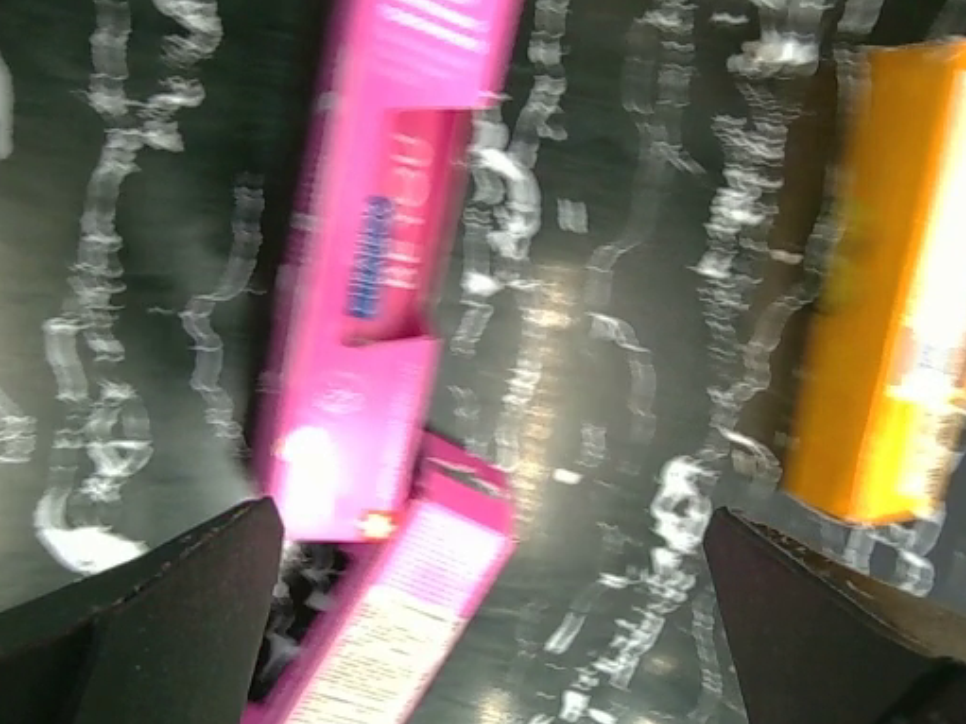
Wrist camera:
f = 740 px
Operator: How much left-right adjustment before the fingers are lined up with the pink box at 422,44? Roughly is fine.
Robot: left by 2 centimetres
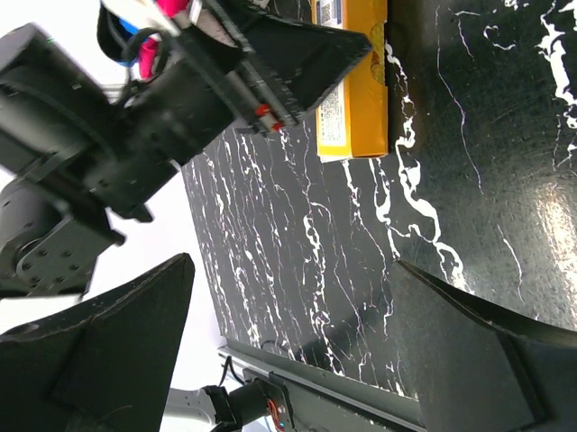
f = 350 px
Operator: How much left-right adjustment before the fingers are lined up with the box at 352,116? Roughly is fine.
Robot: right by 5 centimetres
